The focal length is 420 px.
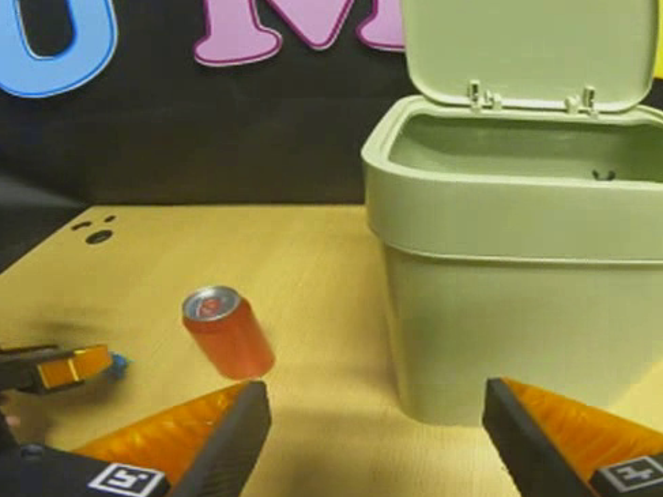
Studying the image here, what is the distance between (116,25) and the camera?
43.8 centimetres

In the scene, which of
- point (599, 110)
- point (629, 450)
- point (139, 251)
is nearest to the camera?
point (629, 450)

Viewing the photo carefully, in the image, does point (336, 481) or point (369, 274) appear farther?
point (369, 274)

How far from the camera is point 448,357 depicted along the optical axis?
242 mm

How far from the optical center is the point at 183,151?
646 millimetres

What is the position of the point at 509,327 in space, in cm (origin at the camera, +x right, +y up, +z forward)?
(9.9, -5.0, 21.2)

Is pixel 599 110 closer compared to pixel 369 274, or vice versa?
pixel 599 110

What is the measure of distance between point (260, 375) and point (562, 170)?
1.221ft

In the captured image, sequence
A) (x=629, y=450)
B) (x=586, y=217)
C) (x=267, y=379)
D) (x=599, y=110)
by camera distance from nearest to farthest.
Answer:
1. (x=629, y=450)
2. (x=586, y=217)
3. (x=599, y=110)
4. (x=267, y=379)

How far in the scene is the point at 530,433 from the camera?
9.7 centimetres

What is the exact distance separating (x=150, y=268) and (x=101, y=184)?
0.984ft

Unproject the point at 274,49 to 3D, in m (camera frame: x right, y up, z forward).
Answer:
(-0.081, 0.293, 0.475)

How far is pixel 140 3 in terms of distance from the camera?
16.32 inches

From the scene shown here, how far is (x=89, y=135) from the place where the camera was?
2.045 ft

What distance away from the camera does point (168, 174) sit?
700 mm

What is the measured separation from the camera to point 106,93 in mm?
551

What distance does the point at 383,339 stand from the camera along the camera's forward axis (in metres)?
0.426

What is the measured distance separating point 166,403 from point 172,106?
47.7 cm

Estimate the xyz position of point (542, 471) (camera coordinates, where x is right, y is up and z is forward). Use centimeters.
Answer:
(5.4, -6.7, 8.2)

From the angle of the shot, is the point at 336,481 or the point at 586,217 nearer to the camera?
the point at 586,217

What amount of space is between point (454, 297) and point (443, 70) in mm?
219

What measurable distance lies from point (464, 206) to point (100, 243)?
71.2 cm

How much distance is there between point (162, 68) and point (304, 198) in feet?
1.134
